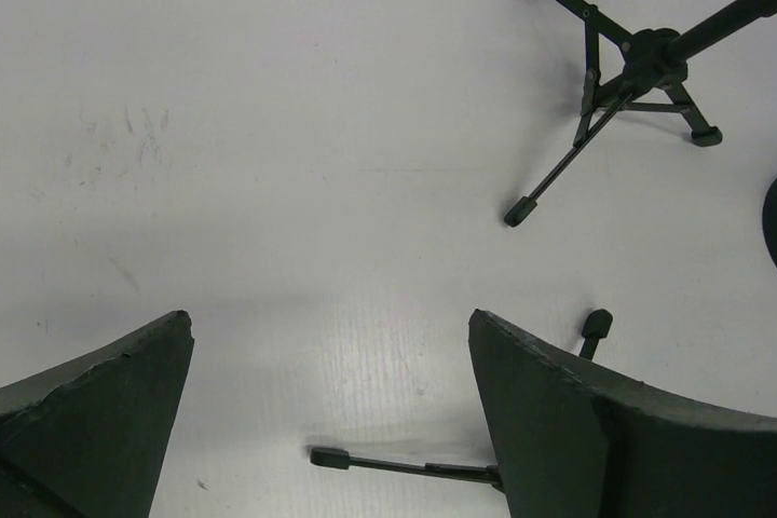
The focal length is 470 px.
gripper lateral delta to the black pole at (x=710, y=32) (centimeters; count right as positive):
19.7
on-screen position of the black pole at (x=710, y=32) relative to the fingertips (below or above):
above
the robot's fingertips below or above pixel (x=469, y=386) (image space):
above
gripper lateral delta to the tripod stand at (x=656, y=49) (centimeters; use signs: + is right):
18.5
